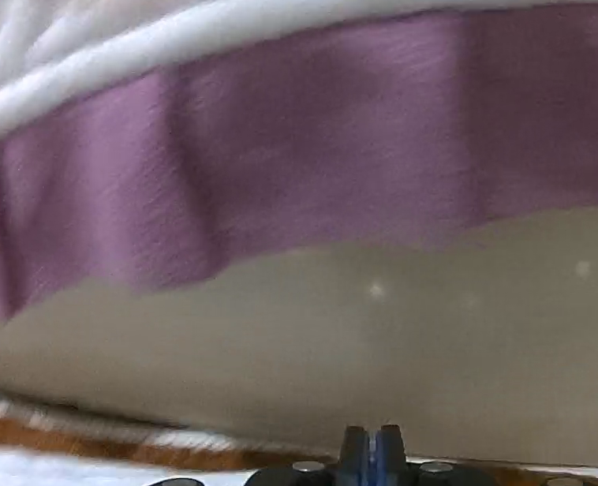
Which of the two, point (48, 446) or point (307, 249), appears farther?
point (48, 446)

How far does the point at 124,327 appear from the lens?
16.9cm

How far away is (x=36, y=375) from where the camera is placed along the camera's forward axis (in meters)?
0.20

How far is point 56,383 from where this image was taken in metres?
0.20

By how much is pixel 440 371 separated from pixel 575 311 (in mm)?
41

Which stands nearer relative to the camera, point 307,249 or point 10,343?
point 307,249

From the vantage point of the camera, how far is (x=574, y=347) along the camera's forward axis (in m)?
0.14

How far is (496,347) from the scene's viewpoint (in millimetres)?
145

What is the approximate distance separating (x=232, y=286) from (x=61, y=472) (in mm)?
108

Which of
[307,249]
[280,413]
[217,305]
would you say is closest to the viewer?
[307,249]

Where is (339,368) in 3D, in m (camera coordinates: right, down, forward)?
(0.011, 0.035, 0.161)

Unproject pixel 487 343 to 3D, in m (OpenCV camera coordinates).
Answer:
(0.049, 0.026, 0.145)

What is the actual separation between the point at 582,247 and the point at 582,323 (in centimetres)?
2.6

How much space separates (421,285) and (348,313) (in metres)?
0.02

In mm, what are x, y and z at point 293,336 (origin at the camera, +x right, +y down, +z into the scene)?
(-2, 25, 157)

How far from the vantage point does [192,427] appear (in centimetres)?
19.8

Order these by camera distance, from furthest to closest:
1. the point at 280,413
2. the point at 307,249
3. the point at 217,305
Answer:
1. the point at 280,413
2. the point at 217,305
3. the point at 307,249

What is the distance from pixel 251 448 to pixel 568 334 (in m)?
0.11

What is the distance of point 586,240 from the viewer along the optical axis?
4.65 inches

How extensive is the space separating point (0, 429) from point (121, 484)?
0.06 meters

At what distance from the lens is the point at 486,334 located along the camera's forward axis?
0.14m

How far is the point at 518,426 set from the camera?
164 millimetres
